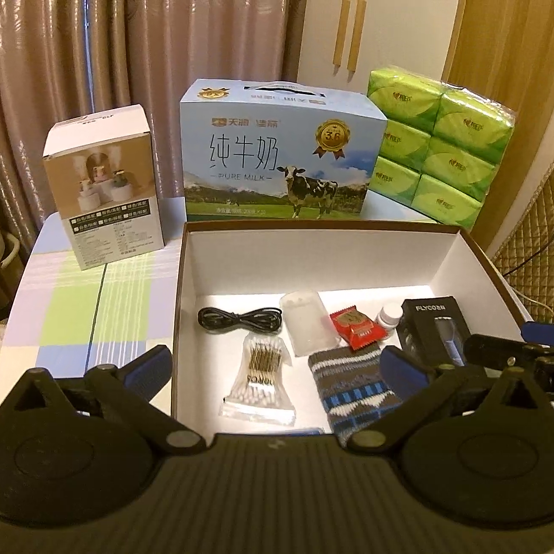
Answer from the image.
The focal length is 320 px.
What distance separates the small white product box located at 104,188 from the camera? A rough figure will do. ~33 cm
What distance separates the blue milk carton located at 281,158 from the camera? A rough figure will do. ~41 cm
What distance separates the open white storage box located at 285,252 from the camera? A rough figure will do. ~35 cm
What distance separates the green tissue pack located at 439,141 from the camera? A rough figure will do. ~47 cm
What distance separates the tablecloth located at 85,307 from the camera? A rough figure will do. ~35 cm
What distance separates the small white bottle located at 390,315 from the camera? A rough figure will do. ~34 cm
